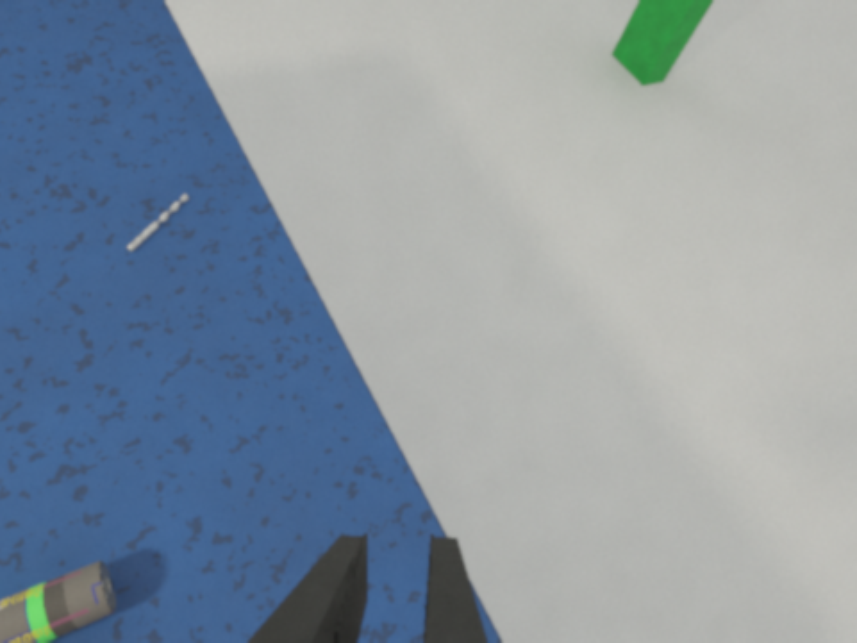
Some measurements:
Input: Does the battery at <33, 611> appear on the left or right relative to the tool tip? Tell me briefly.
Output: The battery at <33, 611>? left.
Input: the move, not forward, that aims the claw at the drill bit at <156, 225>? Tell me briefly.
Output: It needs 6.3 inches left and 3.3 inches up.
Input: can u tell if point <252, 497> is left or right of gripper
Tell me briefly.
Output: From what I can see, left.
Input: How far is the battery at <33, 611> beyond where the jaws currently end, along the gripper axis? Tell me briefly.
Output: Around 3.1 inches forward.
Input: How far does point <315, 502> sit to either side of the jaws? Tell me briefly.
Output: Estimate: 2.1 inches left.
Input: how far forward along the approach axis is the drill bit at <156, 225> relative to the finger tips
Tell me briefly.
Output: Looks like 8.7 inches.
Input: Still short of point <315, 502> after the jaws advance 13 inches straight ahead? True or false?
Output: false
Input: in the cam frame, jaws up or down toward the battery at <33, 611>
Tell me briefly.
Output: Go down to aim at the battery at <33, 611>.
